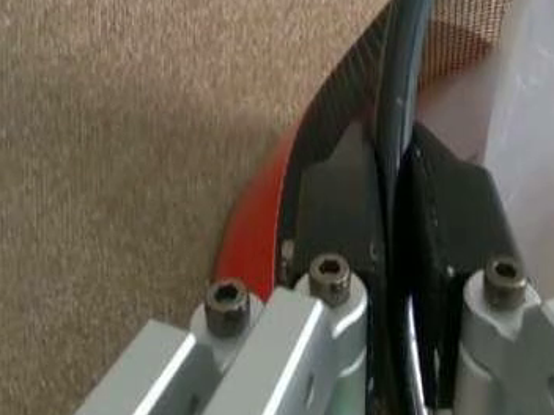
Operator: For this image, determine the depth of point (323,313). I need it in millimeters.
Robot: 80
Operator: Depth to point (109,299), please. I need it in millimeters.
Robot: 363
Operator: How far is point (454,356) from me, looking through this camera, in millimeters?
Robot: 92
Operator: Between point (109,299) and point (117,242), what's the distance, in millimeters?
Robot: 29
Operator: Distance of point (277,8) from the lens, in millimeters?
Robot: 418
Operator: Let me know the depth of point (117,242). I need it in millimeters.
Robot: 368
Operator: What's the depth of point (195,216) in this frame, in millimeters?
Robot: 382
